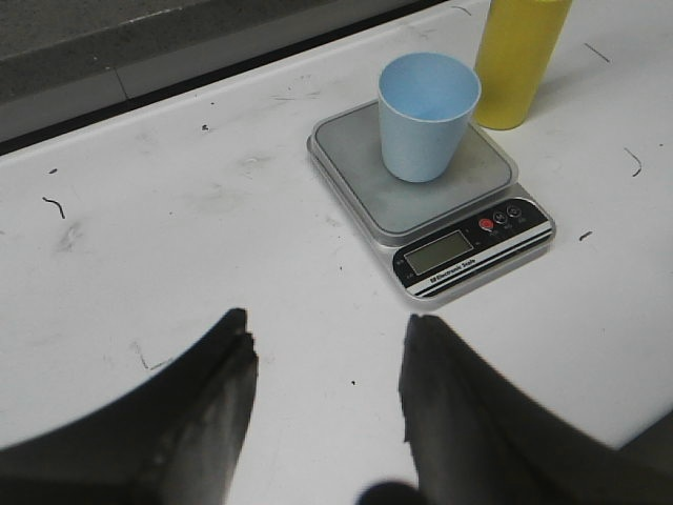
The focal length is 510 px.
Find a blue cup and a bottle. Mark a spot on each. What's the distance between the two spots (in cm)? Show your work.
Blue cup: pixel (428, 89), depth ≈ 42.1 cm
Bottle: pixel (522, 31), depth ≈ 43.4 cm
Difference in the image plane ≈ 9.5 cm
Depth difference = 43.4 − 42.1 = 1.3 cm
Distance = √(difference in the image plane² + depth difference²) = √(9.5² + 1.3²) = 9.6 cm
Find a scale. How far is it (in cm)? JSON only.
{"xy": [447, 234], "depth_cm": 42.5}
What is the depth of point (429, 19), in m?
0.635
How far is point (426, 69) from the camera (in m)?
0.409
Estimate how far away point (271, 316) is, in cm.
40.8
